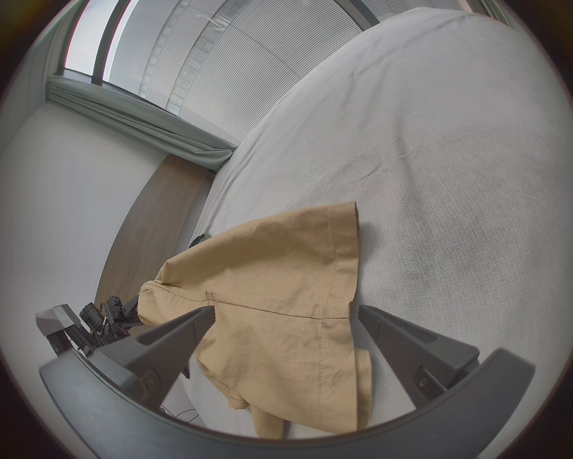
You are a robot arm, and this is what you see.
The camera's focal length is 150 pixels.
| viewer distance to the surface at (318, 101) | 31.9 centimeters |
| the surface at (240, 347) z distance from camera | 11.2 centimeters |
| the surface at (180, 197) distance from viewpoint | 102.3 centimeters |
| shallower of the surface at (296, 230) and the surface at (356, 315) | the surface at (356, 315) |
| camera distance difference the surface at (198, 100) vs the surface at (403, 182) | 75.9 centimeters |
